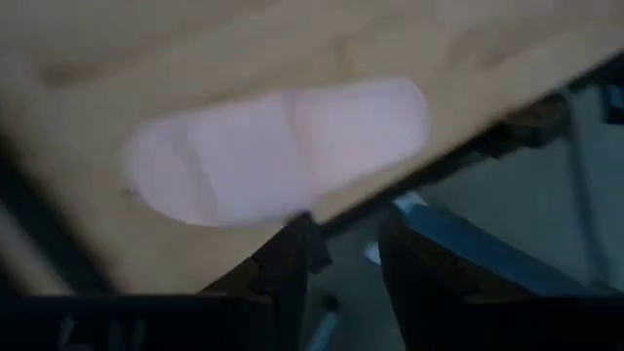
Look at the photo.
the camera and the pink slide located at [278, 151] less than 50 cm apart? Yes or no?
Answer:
Yes
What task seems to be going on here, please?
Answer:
The gripper seems to be reaching towards a pale pink, rounded item on a wooden surface, perhaps to pick it up.
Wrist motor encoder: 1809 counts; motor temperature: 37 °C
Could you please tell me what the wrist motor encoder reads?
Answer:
The wrist motor encoder reads 1809 counts.
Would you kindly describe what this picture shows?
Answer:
It is a dim, blurry view of a pale pink, elongated item with rounded ends on a light wooden surface, with dark gripper fingers at the bottom and a blue object over a grey area at the lower right.
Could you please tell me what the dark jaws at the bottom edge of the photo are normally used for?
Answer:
Gripping and picking up objects
